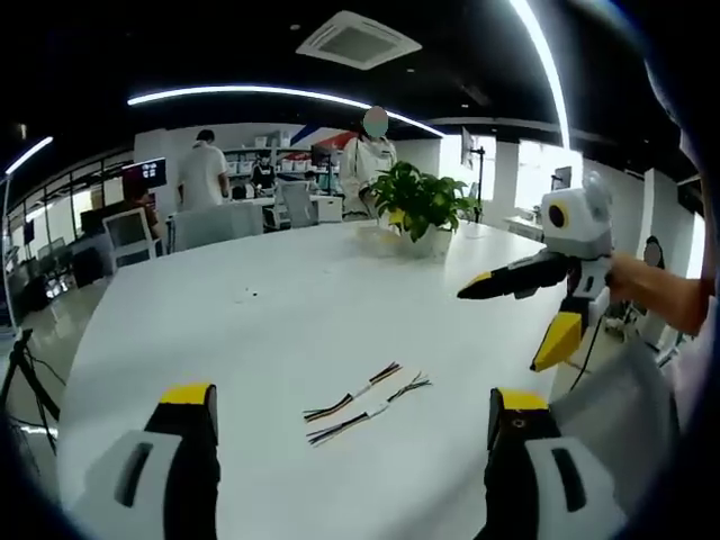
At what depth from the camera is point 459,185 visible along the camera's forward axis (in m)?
0.669

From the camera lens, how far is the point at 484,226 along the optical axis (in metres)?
1.647

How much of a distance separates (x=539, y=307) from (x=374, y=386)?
515mm

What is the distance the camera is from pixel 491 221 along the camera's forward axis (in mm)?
4650

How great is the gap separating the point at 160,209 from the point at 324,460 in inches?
221.22

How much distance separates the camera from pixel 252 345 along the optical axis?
0.364 m

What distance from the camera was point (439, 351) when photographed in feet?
1.224

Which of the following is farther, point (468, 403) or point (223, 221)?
point (223, 221)

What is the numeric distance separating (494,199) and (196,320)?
5.618 meters

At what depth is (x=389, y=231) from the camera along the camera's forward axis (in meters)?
0.861

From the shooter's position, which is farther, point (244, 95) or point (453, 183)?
point (244, 95)

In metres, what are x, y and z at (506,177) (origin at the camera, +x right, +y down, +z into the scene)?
(3.276, -2.270, 4.139)

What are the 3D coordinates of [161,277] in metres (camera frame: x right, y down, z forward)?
(-0.652, -0.009, 0.587)

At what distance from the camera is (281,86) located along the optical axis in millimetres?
3169

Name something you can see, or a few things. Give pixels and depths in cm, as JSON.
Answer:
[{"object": "potted plant", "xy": [425, 201], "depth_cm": 71.4}]

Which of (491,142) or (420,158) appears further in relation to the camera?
(420,158)

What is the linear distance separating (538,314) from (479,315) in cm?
18.6

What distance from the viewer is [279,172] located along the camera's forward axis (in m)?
4.754
